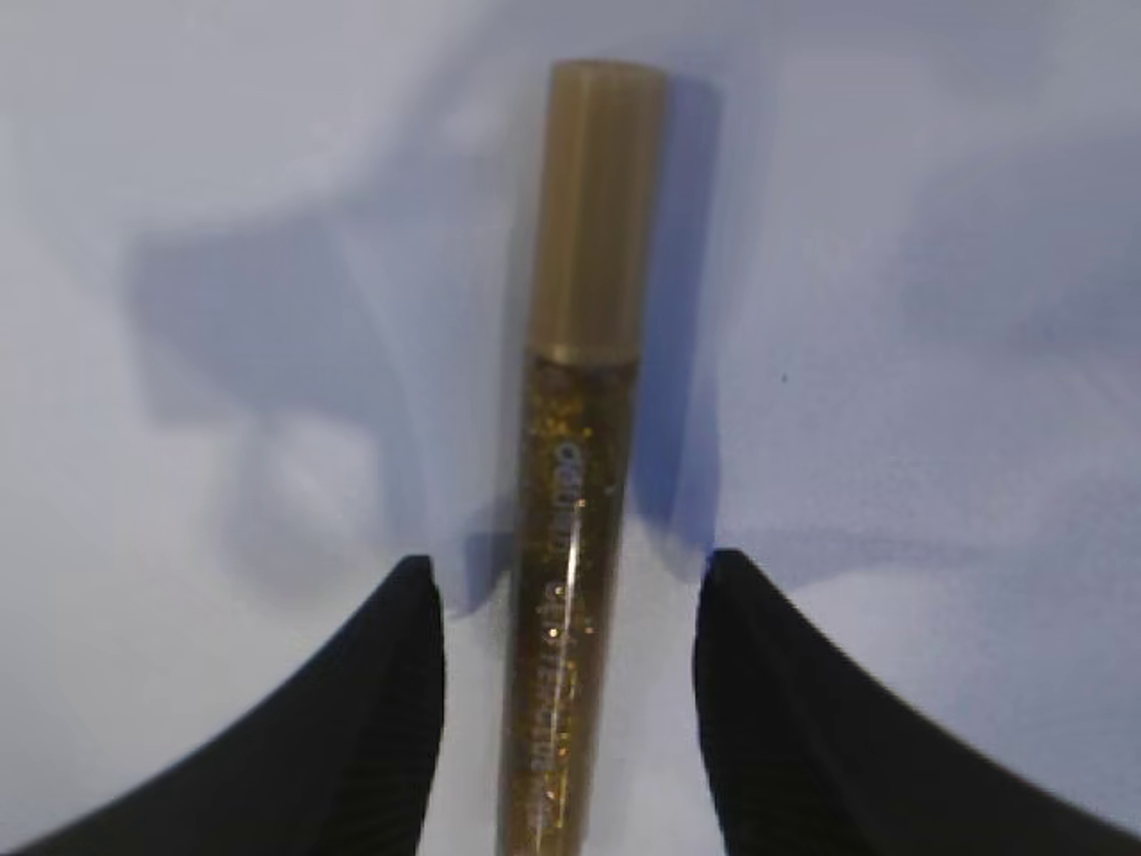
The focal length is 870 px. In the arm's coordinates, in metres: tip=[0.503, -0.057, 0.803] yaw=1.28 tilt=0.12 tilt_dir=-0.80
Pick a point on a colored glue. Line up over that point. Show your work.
Colored glue: at (580, 448)
Going straight down, the gripper lands at: (565, 576)
Error right in the picture ≈ 0.002 m
Error up in the picture ≈ 0.024 m
Picture right, in the arm's axes = (cos(yaw), sin(yaw)) = (cos(1.28), sin(1.28)) = (0.287, 0.958)
Picture up, in the arm's axes = (-sin(yaw), cos(yaw)) = (-0.958, 0.287)
Move = error right × picture right + error up × picture up = 0.002 × (0.287, 0.958) + 0.024 × (-0.958, 0.287) = (-0.022, 0.009) m
Goal = tip + move = (0.503, -0.057) + (-0.022, 0.009) = (0.481, -0.048) m
Length of the move = √((-0.022)² + 0.009²) = 0.024 m
Lined up before the move (within 0.02 m)? 0.024 ≥ 0.02, so no
